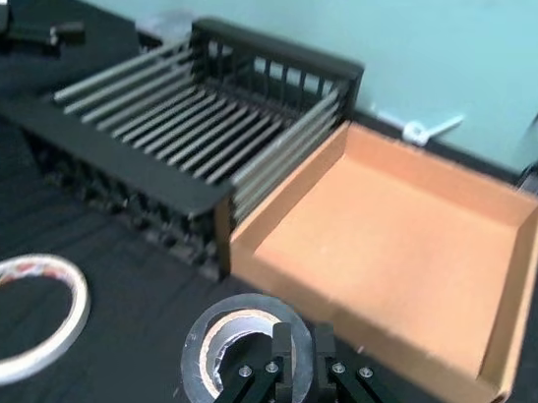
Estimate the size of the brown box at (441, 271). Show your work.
Actual size ≈ 20.2 cm
Endpoints: (288, 178), (525, 322)
Size in the image = √((525 − 288)² + (322 − 178)²) = 277 px
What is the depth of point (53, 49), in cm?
33.6
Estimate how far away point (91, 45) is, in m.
0.590
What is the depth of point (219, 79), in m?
0.475
